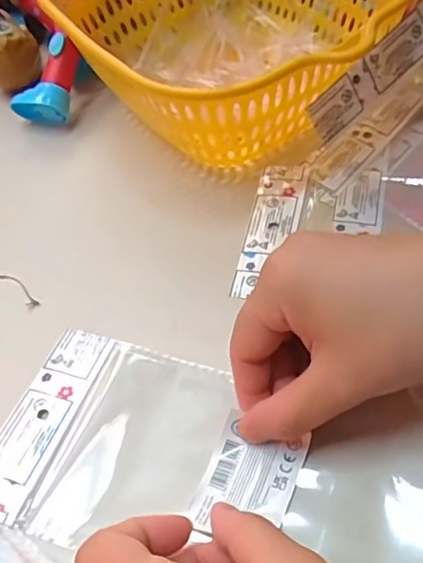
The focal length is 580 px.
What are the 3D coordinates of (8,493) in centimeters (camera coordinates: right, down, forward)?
(-9.0, 9.5, 26.2)

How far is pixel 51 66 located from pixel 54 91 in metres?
0.019

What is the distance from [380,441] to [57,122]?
0.301m

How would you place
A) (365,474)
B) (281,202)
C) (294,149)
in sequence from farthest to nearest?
1. (294,149)
2. (281,202)
3. (365,474)

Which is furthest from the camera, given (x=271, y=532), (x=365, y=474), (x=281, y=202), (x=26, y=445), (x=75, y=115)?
(x=75, y=115)

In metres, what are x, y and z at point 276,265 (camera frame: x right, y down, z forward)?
(0.026, -0.006, 0.230)

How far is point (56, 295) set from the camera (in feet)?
1.096

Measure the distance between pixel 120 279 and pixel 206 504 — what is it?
138 millimetres

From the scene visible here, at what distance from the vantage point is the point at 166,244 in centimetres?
34.2

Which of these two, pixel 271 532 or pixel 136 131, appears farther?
pixel 136 131

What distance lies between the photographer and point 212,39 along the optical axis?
432 millimetres

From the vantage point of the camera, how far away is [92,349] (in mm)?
306

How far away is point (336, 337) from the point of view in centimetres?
21.6

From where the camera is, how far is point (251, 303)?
235mm

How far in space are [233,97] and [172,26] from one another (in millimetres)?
189

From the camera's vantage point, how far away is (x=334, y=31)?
416mm

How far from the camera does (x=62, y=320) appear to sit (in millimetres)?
323

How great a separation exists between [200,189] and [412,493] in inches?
8.53

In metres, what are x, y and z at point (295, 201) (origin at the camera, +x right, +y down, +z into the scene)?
(0.051, -0.047, 0.348)

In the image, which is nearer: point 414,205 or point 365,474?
point 365,474

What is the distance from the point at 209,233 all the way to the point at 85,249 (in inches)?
2.85

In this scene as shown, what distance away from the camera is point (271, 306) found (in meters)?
0.228

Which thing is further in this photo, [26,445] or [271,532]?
[26,445]
